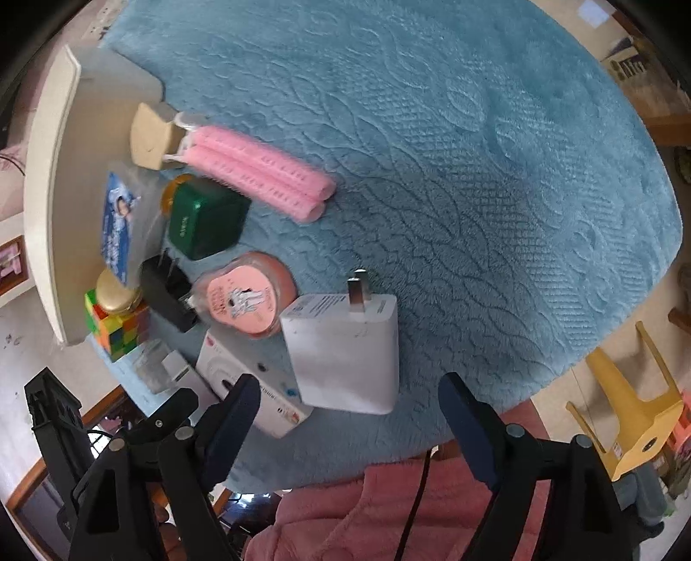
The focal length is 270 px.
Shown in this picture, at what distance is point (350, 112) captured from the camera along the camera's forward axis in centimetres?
10.8

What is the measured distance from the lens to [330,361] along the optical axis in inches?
5.06

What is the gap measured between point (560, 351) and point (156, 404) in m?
0.490

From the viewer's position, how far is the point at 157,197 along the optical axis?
14.0 cm

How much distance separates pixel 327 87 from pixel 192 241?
10.8 centimetres

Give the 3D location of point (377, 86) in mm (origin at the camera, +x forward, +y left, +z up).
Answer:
(98, -14, 108)

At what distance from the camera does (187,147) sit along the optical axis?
0.376 feet

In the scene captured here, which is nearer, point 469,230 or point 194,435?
point 194,435

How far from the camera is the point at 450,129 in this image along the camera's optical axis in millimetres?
99

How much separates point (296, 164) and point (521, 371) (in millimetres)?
173

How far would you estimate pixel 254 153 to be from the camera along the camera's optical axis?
0.109 m

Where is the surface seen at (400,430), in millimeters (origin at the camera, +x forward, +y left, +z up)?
(185, -39, -95)

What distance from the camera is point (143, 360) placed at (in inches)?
8.08

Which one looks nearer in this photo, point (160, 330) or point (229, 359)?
point (229, 359)

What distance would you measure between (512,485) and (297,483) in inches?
12.01

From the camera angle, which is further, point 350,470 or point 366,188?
point 350,470

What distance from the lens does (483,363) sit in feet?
0.472

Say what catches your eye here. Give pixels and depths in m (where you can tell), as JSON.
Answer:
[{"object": "pink tape dispenser", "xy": [245, 297], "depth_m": 0.140}, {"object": "white plug charger", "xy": [345, 345], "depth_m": 0.123}, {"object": "yellow stool", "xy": [626, 409]}, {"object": "blue table cover", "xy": [475, 172], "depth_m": 0.105}]
